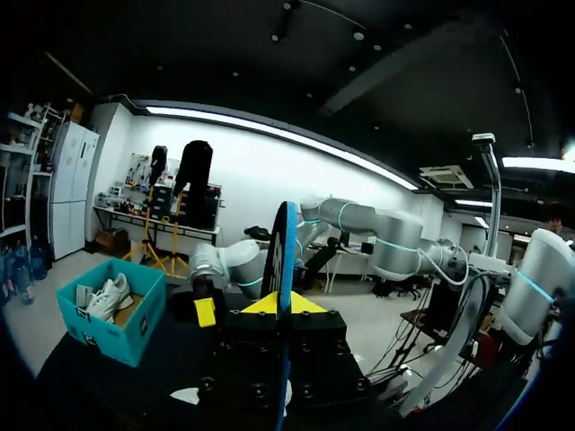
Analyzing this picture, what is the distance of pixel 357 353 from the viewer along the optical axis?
60.92 inches

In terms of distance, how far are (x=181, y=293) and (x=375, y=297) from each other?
12.097ft

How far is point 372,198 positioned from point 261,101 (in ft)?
9.95

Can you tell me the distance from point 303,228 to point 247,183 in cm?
260.5

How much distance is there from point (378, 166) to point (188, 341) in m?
3.85

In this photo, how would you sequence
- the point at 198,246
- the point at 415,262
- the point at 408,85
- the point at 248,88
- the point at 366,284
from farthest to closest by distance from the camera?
1. the point at 366,284
2. the point at 248,88
3. the point at 408,85
4. the point at 198,246
5. the point at 415,262

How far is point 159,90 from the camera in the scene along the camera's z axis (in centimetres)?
219.5

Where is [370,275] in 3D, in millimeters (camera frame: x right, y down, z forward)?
(2085, 1353, 4207)

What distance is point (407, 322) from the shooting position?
2156 mm

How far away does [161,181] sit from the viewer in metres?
2.68

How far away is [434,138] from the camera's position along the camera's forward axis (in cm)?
260.3

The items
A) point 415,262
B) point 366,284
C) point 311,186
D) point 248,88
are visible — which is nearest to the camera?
point 415,262

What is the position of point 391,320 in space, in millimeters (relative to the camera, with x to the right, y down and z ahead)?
(1604, 1520, 2272)

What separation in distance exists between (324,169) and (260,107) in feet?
5.50

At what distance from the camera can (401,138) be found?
3.19m

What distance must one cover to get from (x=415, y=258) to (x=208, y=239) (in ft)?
10.46

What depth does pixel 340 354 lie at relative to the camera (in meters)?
0.06

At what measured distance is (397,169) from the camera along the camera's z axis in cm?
355.8

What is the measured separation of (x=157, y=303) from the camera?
0.53 meters

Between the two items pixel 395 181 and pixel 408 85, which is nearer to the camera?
pixel 408 85

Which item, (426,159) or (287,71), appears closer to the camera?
(287,71)

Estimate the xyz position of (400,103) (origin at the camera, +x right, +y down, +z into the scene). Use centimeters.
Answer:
(180.3, -183.8, 216.7)

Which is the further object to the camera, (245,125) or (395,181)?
(395,181)
